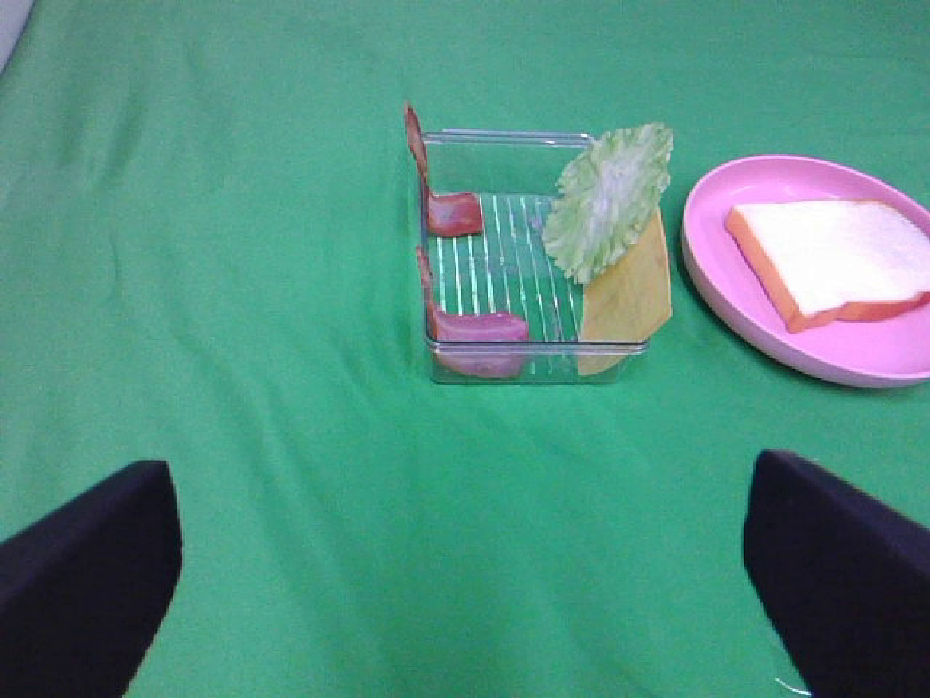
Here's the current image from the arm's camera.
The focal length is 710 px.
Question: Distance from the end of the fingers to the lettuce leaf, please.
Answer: 39.8 cm

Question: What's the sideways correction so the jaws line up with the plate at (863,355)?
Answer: right: 27.1 cm

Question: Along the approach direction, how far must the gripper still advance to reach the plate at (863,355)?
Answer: 33.3 cm

